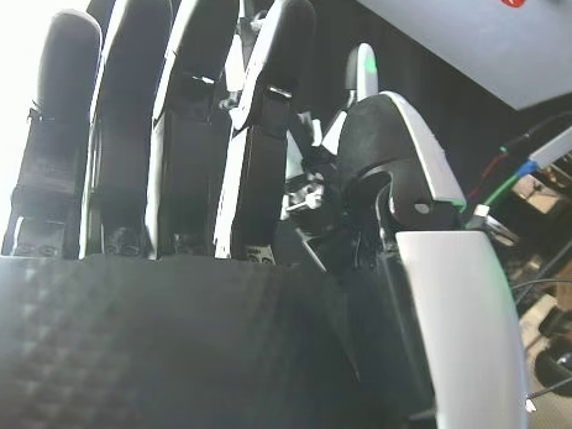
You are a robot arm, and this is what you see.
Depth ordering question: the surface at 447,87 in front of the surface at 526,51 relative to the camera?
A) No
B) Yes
A
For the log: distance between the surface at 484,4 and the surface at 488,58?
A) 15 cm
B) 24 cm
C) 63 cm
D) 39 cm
A
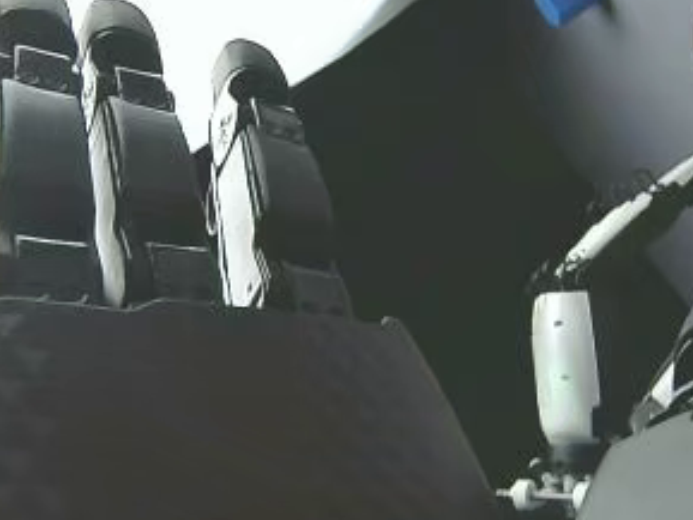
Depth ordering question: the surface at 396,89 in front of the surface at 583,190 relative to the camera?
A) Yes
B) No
A
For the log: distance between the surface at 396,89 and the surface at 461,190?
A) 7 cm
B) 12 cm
B
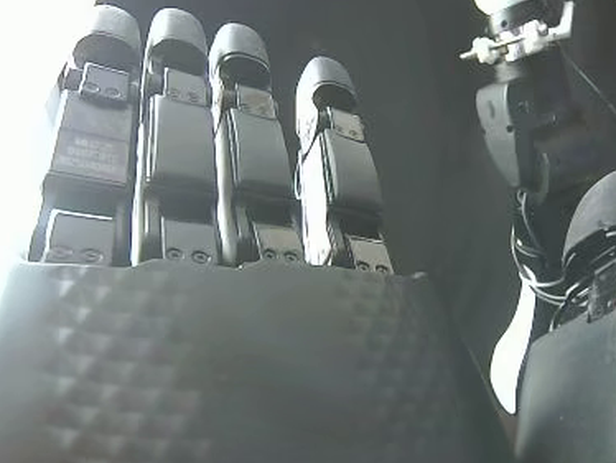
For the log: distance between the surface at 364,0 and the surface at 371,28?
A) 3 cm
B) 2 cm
A
